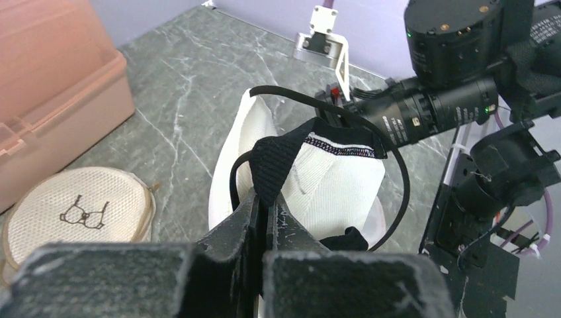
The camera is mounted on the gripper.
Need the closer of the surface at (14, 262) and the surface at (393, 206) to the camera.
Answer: The surface at (14, 262) is in front.
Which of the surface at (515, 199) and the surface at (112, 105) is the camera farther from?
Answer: The surface at (112, 105), it's more distant.
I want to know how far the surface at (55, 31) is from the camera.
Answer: About 337 millimetres from the camera.
